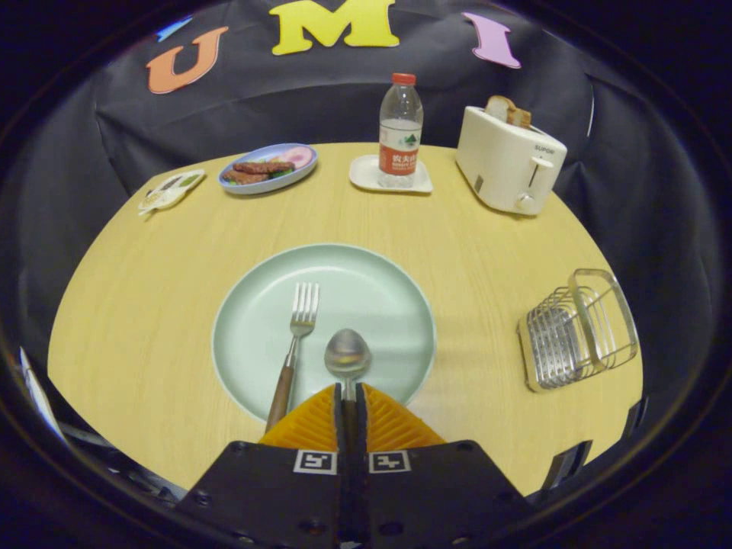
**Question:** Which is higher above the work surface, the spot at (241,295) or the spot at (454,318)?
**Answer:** The spot at (241,295) is higher.

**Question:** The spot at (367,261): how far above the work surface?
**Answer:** It's 2.2cm up.

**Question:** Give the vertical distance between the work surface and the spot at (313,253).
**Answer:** Its height is 2.3cm.

